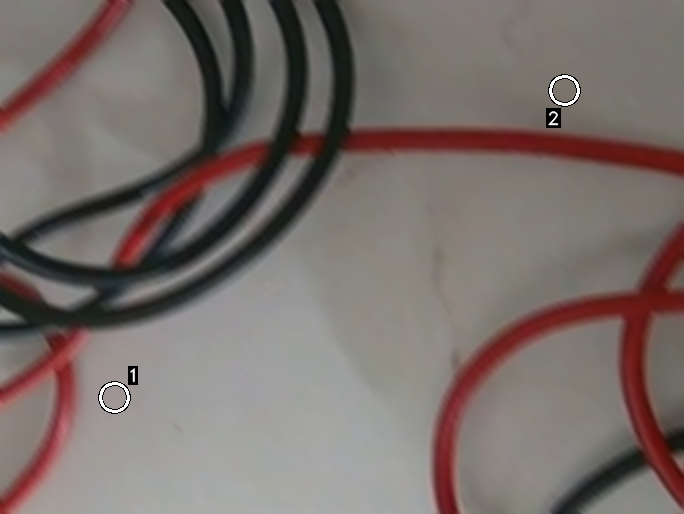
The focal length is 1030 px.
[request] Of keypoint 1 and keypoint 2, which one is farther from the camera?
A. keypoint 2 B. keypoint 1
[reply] B. keypoint 1
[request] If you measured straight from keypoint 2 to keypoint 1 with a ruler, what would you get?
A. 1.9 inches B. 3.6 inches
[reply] B. 3.6 inches
